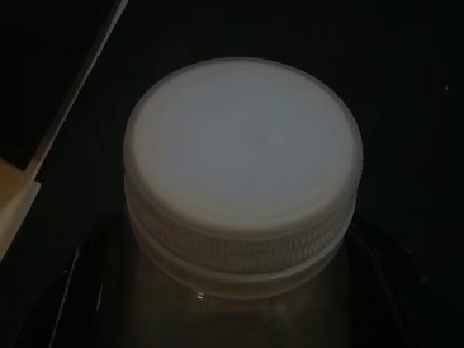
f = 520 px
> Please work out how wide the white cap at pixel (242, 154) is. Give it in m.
roughly 0.033 metres
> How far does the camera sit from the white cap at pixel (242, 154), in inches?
roughly 2.8 inches
